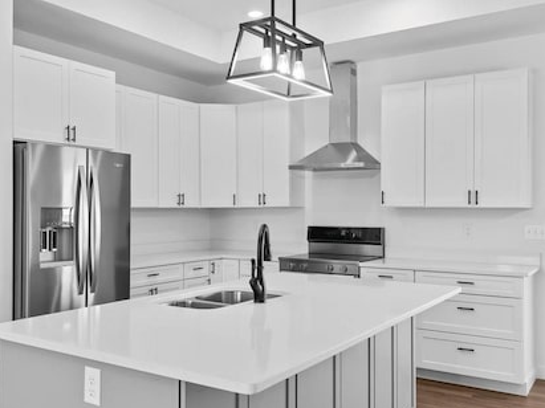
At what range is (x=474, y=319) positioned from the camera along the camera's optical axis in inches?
172

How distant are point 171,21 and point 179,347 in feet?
11.5

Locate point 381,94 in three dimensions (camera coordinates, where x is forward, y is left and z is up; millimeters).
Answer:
(5258, -956, 972)

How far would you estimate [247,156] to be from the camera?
18.6ft

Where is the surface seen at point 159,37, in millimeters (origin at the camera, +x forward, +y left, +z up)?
(4585, 905, 1333)

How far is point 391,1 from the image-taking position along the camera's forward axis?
4.51 meters

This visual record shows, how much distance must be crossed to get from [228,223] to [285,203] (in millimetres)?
946

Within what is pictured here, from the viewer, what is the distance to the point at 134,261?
4779mm

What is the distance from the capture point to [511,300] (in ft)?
13.9

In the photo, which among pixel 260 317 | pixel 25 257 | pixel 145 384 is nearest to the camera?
pixel 145 384

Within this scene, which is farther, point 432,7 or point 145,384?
point 432,7

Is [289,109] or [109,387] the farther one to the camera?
[289,109]

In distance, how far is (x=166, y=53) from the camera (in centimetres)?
495

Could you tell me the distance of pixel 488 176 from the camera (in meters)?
4.62

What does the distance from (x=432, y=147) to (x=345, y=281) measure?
1832 millimetres

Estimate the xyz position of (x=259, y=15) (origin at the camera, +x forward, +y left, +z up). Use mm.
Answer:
(4748, 114, 1543)

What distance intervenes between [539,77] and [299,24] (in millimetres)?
1930

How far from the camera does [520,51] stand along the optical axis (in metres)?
4.76

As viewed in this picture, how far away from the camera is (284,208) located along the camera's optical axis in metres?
5.87

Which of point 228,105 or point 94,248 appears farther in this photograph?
point 228,105

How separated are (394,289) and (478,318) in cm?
146

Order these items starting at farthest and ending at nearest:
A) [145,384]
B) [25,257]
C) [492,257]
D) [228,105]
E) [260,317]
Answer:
[228,105] → [492,257] → [25,257] → [260,317] → [145,384]

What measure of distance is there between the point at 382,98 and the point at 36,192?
118 inches
